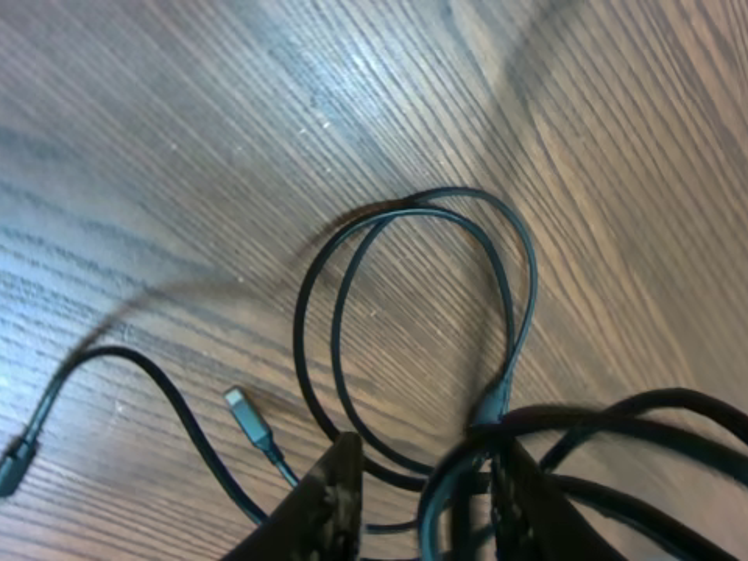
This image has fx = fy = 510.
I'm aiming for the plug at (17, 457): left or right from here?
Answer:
The answer is left.
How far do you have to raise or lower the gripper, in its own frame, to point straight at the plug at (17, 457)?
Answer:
You'd move 98 millimeters down.
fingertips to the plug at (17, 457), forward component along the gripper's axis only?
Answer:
Approx. 96 millimeters.
